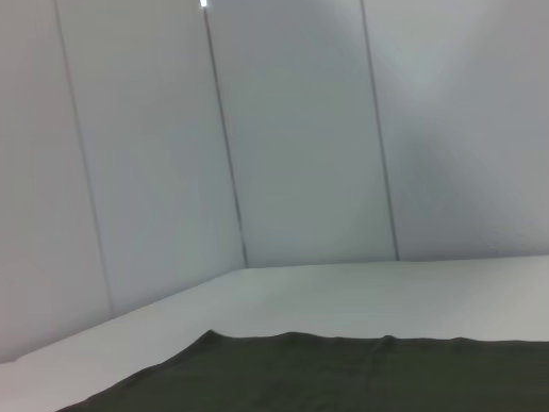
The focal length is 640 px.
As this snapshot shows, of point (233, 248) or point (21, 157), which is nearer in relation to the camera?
point (21, 157)

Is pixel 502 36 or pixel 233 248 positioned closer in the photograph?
pixel 502 36

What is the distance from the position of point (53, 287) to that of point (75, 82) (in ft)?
1.180

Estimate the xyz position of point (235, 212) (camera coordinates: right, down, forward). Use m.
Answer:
(-0.088, 0.015, 1.458)

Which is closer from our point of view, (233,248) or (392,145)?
(392,145)

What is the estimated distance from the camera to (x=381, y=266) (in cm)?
121.1

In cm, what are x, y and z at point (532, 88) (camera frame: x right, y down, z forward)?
(41.3, -18.8, 104.1)

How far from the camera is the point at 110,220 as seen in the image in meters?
1.181

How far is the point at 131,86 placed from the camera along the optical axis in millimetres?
1240

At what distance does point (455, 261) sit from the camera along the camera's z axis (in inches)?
45.19

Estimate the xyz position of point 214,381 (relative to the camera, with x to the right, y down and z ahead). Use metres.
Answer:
(-0.067, 0.197, 0.724)

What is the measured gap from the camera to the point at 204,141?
1.392 metres

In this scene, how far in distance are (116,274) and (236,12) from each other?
0.595 metres

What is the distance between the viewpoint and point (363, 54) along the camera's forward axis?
119.9 cm

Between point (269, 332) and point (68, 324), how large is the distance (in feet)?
1.318

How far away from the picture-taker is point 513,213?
1.097 metres

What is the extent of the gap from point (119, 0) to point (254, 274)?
1.982 feet

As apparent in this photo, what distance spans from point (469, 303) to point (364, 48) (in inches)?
21.43

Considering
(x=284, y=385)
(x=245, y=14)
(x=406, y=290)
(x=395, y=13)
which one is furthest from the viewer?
(x=245, y=14)

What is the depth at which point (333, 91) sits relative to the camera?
1.248 m

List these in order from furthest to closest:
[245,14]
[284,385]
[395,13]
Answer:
1. [245,14]
2. [395,13]
3. [284,385]

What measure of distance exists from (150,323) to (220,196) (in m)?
0.413

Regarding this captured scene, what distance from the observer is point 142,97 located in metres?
1.260
